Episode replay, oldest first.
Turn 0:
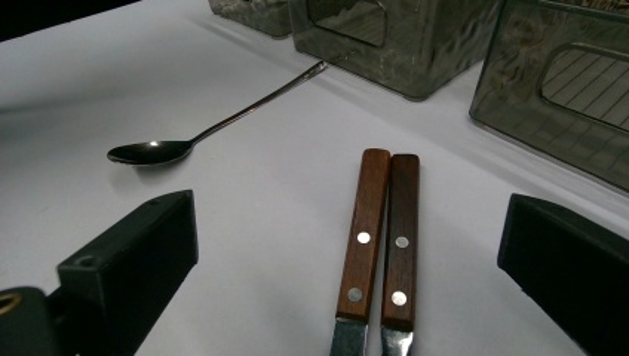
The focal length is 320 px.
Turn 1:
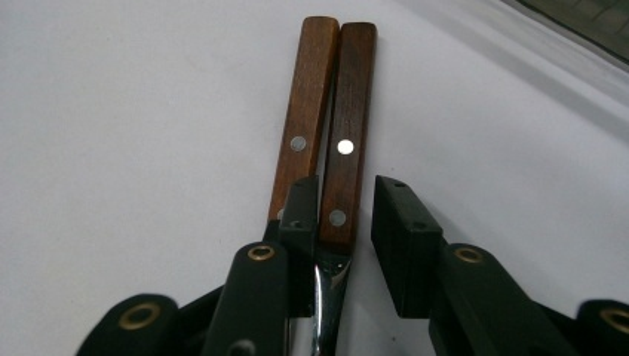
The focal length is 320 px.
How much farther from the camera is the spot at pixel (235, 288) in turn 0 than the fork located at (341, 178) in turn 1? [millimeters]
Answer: 38 mm.
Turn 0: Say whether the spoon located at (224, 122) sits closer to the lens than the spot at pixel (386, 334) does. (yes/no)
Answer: No.
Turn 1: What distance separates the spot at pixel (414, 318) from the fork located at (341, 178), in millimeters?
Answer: 52 mm.
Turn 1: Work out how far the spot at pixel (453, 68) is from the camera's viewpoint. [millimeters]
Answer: 135 mm.
